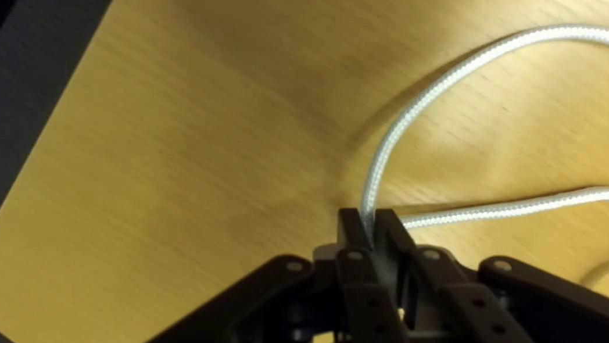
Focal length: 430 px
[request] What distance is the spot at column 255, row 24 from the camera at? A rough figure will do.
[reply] In camera coordinates, the spot at column 255, row 24 has a depth of 20 cm.
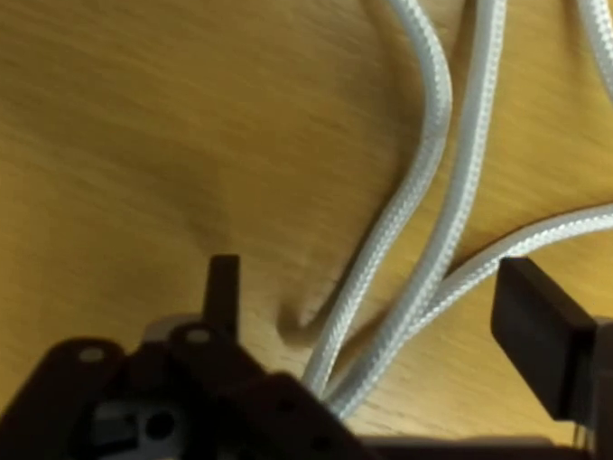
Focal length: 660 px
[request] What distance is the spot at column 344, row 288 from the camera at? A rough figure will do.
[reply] In camera coordinates, the spot at column 344, row 288 has a depth of 18 cm.
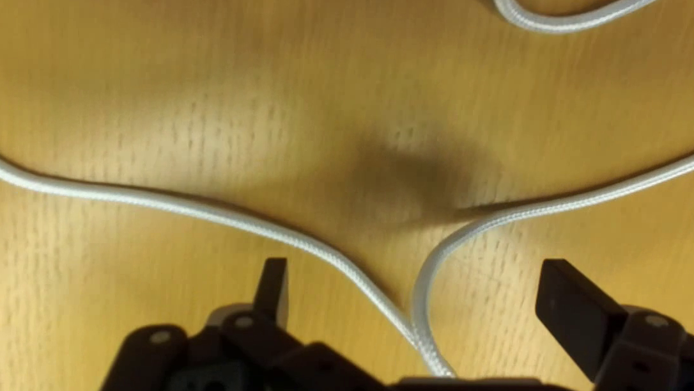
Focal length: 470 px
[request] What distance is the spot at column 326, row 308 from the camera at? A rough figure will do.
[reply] In camera coordinates, the spot at column 326, row 308 has a depth of 21 cm.
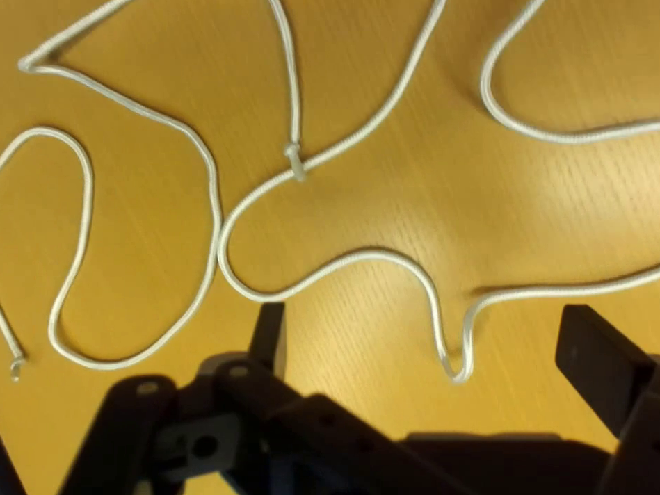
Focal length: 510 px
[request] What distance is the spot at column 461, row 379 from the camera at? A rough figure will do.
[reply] In camera coordinates, the spot at column 461, row 379 has a depth of 35 cm.
